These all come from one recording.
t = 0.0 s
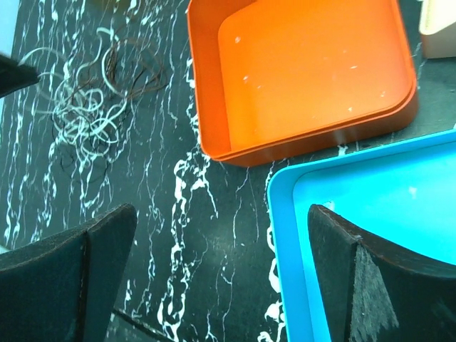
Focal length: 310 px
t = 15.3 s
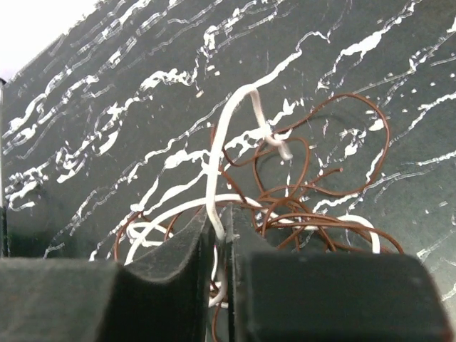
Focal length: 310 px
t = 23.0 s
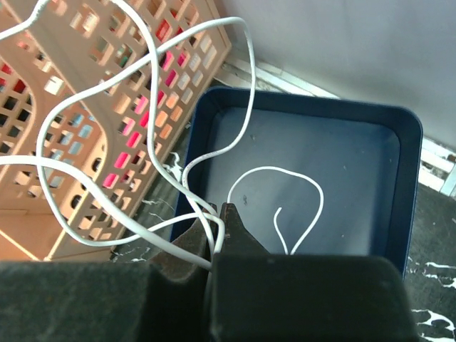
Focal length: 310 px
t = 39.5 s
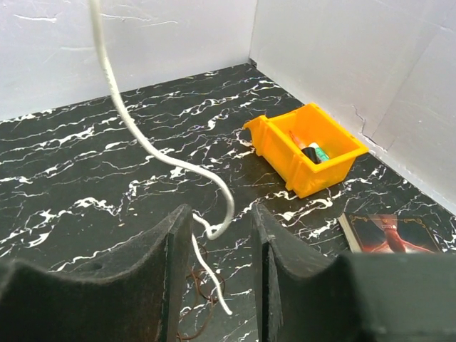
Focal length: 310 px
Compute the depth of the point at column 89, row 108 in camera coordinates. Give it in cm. 60.2
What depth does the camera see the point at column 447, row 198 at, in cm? 53.0
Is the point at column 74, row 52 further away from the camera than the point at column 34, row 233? yes
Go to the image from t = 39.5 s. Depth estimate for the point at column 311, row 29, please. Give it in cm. 65.5
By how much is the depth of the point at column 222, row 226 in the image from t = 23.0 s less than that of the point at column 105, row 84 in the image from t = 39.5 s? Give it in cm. 54.1
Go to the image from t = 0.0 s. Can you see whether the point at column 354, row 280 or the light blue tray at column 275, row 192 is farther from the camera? light blue tray at column 275, row 192
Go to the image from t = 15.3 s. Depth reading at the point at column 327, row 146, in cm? 19.4
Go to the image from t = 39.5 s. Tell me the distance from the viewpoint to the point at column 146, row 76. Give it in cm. 68.9
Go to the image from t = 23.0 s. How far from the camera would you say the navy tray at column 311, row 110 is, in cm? 28.1
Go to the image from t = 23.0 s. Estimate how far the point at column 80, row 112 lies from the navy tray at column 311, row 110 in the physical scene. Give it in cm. 22.6
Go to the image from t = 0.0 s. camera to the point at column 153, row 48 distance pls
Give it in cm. 43.9
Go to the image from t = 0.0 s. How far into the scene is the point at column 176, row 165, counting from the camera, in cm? 39.3
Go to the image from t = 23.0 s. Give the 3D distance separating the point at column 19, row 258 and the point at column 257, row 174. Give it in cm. 25.6
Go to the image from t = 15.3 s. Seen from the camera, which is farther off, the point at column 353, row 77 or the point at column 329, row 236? point at column 353, row 77
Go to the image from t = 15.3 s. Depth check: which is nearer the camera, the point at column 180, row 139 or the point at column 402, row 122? point at column 402, row 122
